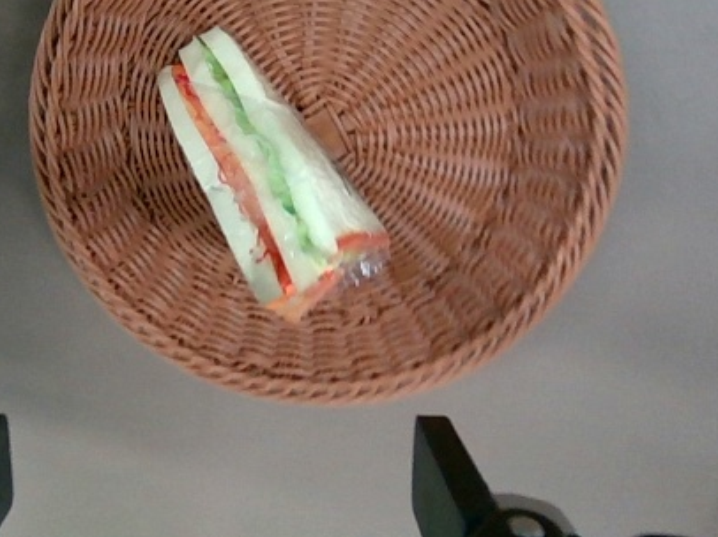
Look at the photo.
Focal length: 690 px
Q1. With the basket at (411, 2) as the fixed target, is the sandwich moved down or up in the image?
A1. Up.

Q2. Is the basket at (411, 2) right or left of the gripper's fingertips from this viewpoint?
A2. Right.

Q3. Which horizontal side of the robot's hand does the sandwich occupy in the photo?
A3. Right.

